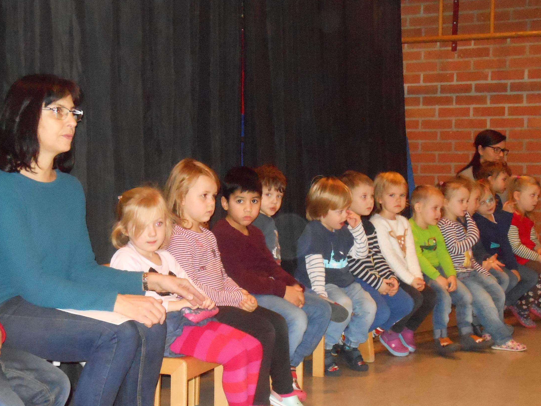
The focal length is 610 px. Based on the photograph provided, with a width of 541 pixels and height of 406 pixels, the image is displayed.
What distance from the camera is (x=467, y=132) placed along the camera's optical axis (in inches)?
214

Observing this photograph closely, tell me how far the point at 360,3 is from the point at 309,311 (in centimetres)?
256

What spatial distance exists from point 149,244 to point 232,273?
0.61 m

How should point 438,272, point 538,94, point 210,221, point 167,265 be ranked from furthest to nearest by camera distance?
point 538,94 → point 438,272 → point 210,221 → point 167,265

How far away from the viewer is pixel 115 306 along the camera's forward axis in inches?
74.4

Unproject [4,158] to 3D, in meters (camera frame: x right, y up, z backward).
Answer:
(-0.83, 0.14, -1.90)

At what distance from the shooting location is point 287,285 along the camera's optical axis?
302cm

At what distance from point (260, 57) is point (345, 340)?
5.34ft

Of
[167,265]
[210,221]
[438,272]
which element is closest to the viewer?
[167,265]

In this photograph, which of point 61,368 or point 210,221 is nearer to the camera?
point 61,368

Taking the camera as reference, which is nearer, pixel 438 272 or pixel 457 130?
pixel 438 272

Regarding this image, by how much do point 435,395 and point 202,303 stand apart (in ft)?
4.35

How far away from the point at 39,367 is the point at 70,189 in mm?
630

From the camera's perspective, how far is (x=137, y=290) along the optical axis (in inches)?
82.4

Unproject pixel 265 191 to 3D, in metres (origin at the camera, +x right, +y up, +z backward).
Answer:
(-0.02, 0.06, -3.14)

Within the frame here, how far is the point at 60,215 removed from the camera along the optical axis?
2013mm

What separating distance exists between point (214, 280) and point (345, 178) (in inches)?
55.6

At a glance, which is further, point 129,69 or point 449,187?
point 449,187

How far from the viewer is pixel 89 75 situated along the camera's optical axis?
95.8 inches

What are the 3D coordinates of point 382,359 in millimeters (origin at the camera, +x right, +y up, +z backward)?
(647, -907, -3511)

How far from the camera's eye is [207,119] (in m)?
3.01

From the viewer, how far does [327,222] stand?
3.40 metres

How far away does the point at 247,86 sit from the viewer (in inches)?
128
